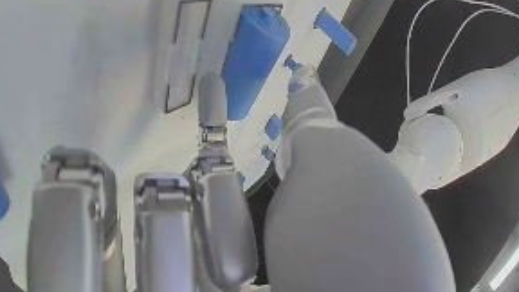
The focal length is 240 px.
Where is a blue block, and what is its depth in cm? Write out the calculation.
Position in the image: (253, 60)
Edges: (227, 54), (272, 69)
Size in pixels = √((272 − 227)² + (69 − 54)²) = 47 px
Actual size ≈ 2.7 cm
Depth = focal length × actual size / size in pixels = 240 × 2.7 / 47 = 13.8 cm
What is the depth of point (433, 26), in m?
0.555
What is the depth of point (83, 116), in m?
0.099
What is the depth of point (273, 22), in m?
0.131
